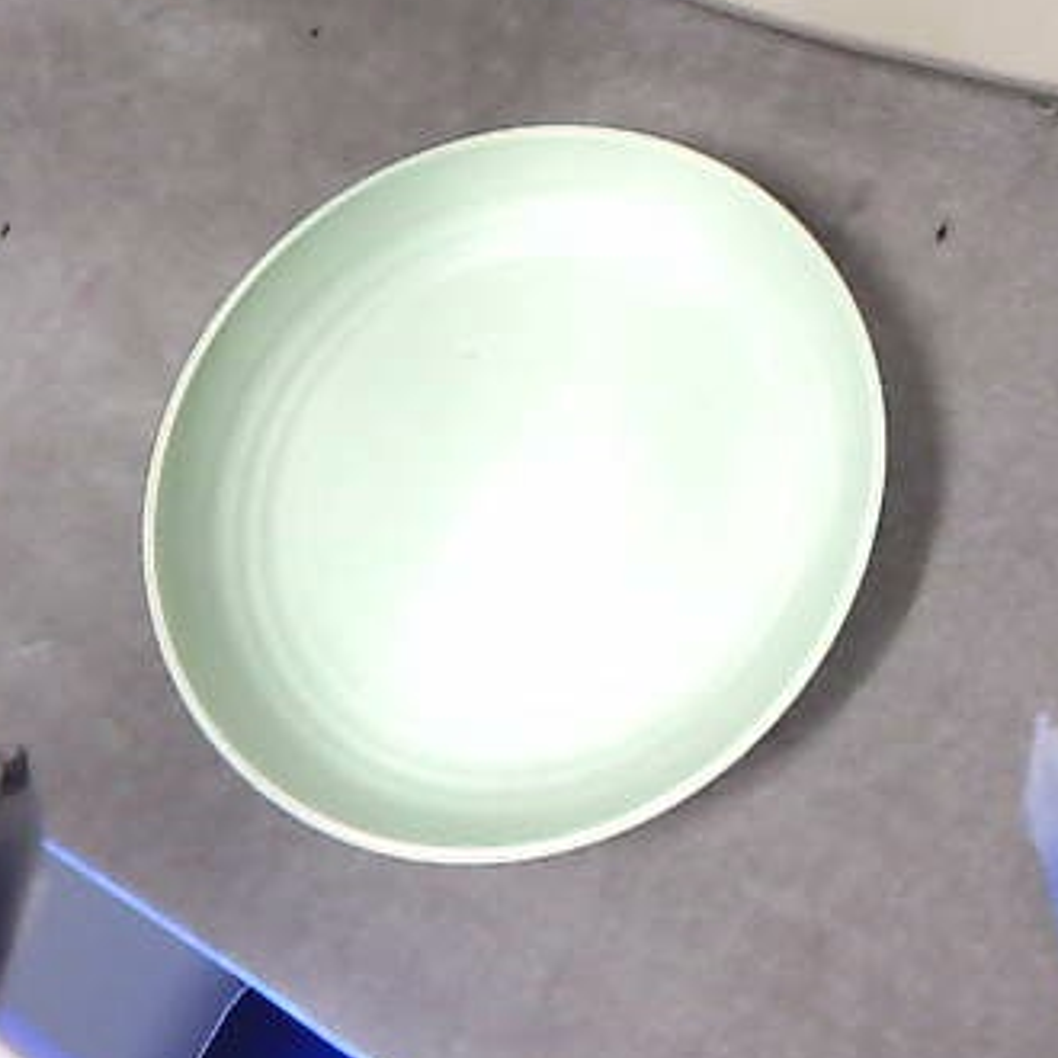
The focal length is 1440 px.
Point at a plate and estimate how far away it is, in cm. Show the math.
Location: (517, 479)
Endpoints: (238, 770), (791, 217)
Size in the image = √((791 − 238)² + (770 − 217)²) = 782 px
Physical size ≈ 19.7 cm
Depth = focal length × physical size ÷ size in the image = 1440 × 19.7 ÷ 782 = 36.3 cm
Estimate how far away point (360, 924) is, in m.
0.364
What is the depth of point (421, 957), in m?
0.356
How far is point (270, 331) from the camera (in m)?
0.410
